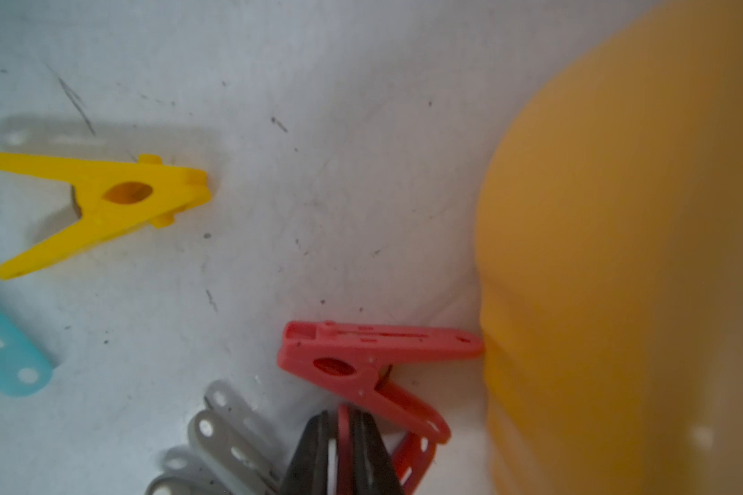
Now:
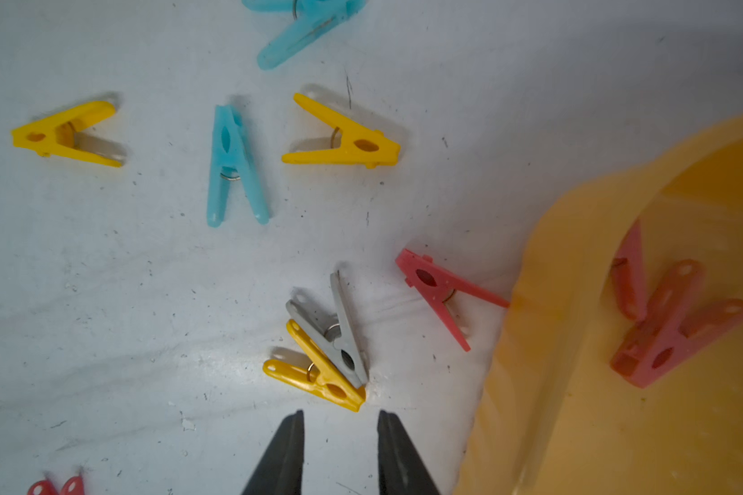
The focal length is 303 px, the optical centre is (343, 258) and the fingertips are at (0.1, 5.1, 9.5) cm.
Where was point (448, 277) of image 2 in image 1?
[370, 351]
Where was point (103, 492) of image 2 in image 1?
out of view
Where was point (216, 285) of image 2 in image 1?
out of view
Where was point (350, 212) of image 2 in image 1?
[179, 301]
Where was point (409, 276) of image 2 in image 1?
[307, 376]
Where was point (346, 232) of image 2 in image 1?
[189, 335]
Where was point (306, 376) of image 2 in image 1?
out of view
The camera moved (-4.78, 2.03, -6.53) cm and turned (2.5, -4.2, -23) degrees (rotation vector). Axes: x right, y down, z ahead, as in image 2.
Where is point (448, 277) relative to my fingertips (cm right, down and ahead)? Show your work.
In image 1: (370, 351)
Lens distortion: small
With the camera's turn undone = (370, 351) rotated by (-2.5, 4.2, 23) degrees = (350, 373)
Parallax in x = 350 − 448 = -98 px
Pixels from centre = 350 − 343 = 7 px
Depth = (focal length × move right − pixels from centre × move ahead) ÷ parallax = (303 × (-4.78) − 7 × (-6.53)) ÷ (-98) = (-1448.34 − (-45.71)) ÷ (-98) = -1402.63 ÷ (-98) = 14.3 cm
Right of the camera = (x − centre x) × depth ÷ focal length = (448 − 343) × 14.3 ÷ 303 = 5.0 cm
Down from the camera = (y − centre y) × depth ÷ focal length = (277 − 258) × 14.3 ÷ 303 = 0.9 cm
From the fingertips = (right, down, depth) − fingertips = (5.0, 0.9, 14.3) − (0.1, 5.1, 9.5) = (4.9, -4.2, 4.8) cm
Between the fingers? no
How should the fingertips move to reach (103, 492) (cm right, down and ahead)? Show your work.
In image 1: out of view, so can't triangulate
Estimated depth ≈ 19.9 cm
Right of the camera ≈ -15.8 cm
Down from the camera ≈ 14.4 cm
From the fingertips = (right, down, depth) − fingertips = (-15.8, 14.4, 19.9) − (0.1, 5.1, 9.5) = (-15.9, 9.3, 10.4) cm
Between the fingers? no
